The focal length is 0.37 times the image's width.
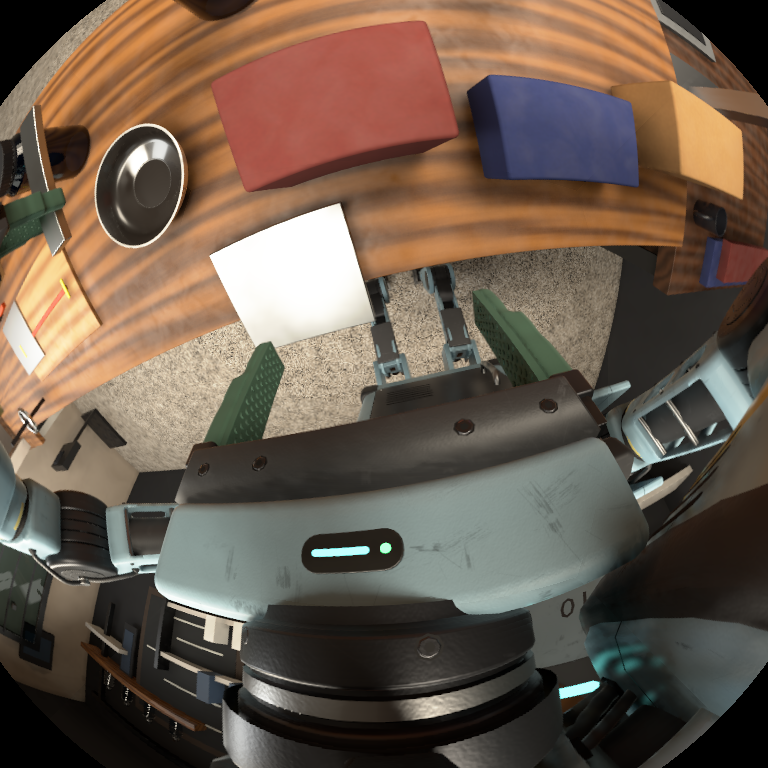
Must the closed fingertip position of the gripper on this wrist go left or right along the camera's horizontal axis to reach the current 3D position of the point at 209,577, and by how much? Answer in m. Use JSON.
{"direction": "left", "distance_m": 0.030}

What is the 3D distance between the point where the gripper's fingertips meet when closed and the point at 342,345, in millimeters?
1441

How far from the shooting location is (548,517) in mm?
39

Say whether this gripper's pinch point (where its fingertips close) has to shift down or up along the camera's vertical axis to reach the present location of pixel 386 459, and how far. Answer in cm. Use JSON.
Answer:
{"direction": "down", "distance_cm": 4.5}

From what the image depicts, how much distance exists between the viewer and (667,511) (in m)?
1.022

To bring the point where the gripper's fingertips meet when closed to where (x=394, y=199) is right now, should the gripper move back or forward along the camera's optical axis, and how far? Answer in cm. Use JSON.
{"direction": "forward", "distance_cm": 16.5}

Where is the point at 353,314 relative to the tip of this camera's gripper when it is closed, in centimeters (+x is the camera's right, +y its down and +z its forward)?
(-3.8, -7.2, 25.4)

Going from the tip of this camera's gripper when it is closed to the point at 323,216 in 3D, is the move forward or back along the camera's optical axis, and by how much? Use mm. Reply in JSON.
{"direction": "forward", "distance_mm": 160}

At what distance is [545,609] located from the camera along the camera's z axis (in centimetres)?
13.0

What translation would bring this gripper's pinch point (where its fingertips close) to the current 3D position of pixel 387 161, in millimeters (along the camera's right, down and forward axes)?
(11, -248, 131)

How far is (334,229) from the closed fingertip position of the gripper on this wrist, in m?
0.247

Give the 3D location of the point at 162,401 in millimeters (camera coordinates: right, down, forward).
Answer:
(-1719, 136, 1751)

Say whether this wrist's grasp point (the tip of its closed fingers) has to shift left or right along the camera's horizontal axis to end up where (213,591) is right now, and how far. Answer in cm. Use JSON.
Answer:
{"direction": "left", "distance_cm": 2.8}

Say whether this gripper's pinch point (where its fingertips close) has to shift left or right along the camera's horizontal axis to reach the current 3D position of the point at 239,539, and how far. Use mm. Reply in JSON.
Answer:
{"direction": "left", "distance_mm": 24}

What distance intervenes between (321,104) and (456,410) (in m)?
0.236

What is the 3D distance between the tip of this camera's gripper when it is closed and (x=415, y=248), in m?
0.267

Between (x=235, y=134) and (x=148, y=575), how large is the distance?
2.941 metres

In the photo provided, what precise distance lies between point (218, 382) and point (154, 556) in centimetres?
170.9

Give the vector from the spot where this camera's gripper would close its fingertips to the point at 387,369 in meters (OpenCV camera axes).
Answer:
(0.017, -0.013, 0.683)

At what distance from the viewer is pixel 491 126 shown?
0.683 ft
